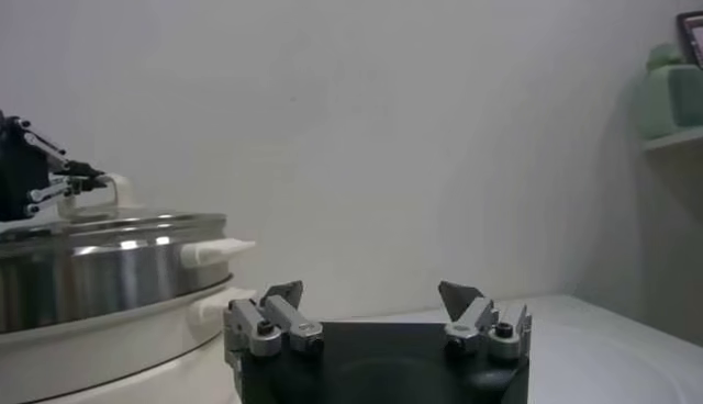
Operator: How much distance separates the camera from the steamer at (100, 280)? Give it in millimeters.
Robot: 301
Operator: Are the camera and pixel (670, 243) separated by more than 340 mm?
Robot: yes
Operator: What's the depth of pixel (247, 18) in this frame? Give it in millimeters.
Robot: 727
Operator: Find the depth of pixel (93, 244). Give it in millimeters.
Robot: 303
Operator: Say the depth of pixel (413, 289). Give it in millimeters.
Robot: 719
